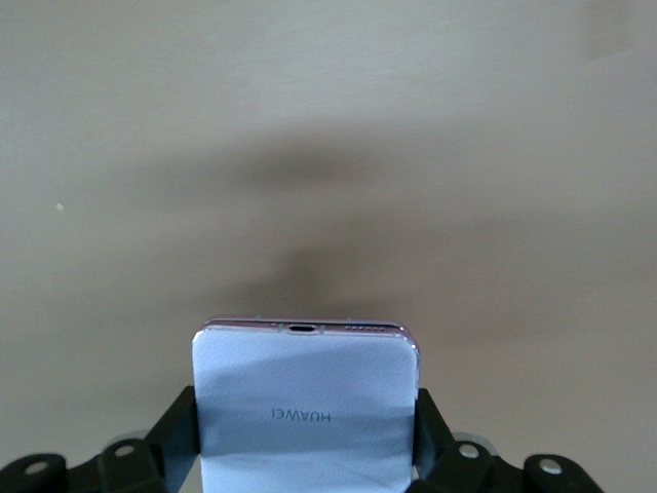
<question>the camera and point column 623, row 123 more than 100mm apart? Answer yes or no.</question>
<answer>yes</answer>
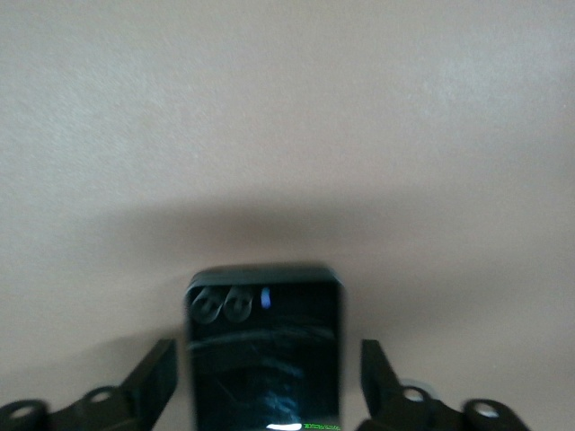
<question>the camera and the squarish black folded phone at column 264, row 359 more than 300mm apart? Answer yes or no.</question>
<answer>no</answer>
